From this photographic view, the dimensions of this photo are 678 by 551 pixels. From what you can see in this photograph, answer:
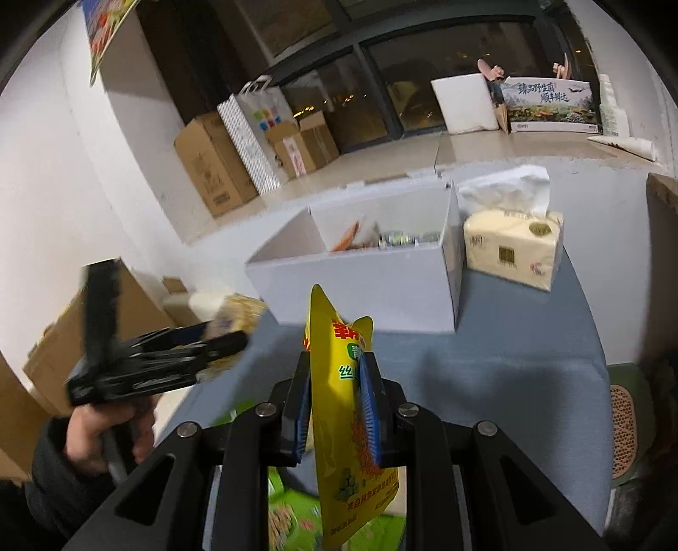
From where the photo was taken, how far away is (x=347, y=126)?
0.896 metres

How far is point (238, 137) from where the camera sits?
763mm

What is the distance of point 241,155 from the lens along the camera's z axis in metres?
0.816

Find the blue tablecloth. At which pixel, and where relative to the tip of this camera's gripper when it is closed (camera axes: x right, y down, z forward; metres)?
(508, 373), offset (0.174, 0.044, 0.081)

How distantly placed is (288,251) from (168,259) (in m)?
0.906

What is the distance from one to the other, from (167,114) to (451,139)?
1.094m

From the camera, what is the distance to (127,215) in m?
0.960

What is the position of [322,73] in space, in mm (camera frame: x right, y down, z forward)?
(-48, -872, 763)

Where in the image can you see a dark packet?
(403, 237)

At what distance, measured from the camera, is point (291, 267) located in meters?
0.317

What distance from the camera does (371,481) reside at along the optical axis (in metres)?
0.094

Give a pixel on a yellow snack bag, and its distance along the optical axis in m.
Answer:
(339,407), 0.095 m

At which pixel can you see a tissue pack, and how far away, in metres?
[513, 250], 0.266 metres

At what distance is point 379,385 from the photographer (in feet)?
0.292

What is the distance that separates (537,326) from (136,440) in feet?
1.402

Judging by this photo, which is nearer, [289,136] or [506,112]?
[506,112]

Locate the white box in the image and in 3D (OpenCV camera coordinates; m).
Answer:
(360, 288), at (0.030, -0.005, 0.294)

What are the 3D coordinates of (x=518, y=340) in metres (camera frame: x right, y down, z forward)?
(0.203, 0.052, 0.231)

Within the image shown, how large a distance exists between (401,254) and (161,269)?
133.2 centimetres

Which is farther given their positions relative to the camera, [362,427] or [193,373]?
[193,373]

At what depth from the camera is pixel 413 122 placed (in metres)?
0.790

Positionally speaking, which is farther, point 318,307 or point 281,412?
point 318,307
